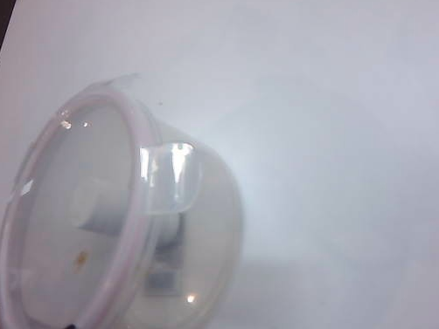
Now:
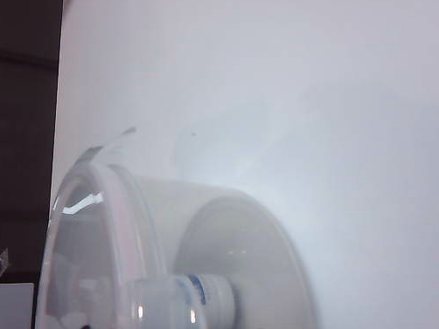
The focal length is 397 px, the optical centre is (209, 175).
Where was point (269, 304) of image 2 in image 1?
[206, 217]
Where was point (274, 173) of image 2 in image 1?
[225, 130]
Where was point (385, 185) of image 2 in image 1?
[298, 134]
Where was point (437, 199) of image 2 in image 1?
[326, 140]
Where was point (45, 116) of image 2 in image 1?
out of view
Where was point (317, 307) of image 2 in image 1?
[243, 213]
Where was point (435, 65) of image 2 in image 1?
[336, 70]
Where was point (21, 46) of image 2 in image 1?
out of view
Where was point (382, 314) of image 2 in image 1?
[284, 209]
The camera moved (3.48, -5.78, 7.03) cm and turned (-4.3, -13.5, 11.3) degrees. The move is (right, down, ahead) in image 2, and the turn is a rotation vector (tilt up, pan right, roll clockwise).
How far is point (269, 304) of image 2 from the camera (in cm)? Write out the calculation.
Match in image 1: (206, 217)
Lens distortion: small
Corrected for the turn = (206, 217) rotated by (4.3, 13.5, -11.3) degrees = (306, 178)
Shift in y = 178 - 304 = -126 px
Pixels from centre = 178 - 175 = 3 px
Depth = (focal length × move down - pixels from centre × move ahead) / shift = (397 × (-5.78) - 3 × 7.03) / (-126) = (-2294.66 - 21.09) / (-126) = -2315.75 / (-126) = 18.4 cm
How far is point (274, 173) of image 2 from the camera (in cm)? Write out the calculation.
Match in image 1: (225, 130)
Lens distortion: small
Corrected for the turn = (225, 130) rotated by (4.3, 13.5, -11.3) degrees = (309, 85)
Shift in y = 85 - 173 = -88 px
Pixels from centre = 85 - 175 = -90 px
Depth = (focal length × move down - pixels from centre × move ahead) / shift = (397 × (-5.78) - (-90) × 7.03) / (-88) = (-2294.66 - (-632.7)) / (-88) = -1661.96 / (-88) = 18.9 cm
